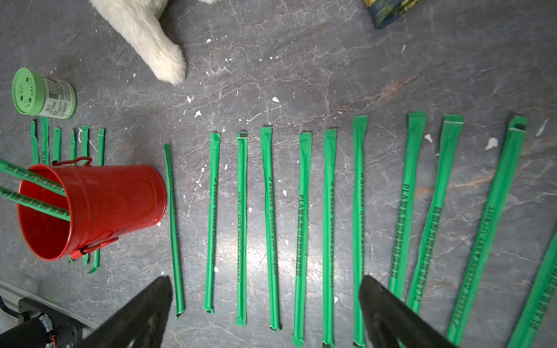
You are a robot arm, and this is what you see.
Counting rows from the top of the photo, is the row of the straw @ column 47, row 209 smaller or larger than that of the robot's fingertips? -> smaller
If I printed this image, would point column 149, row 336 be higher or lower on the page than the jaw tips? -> lower
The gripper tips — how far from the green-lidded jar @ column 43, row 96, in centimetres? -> 44.3
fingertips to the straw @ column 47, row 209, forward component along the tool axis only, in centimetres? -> 10.9
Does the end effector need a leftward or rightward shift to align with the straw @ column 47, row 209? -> left
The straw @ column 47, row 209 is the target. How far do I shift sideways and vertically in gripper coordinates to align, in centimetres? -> left 24.2; down 3.9
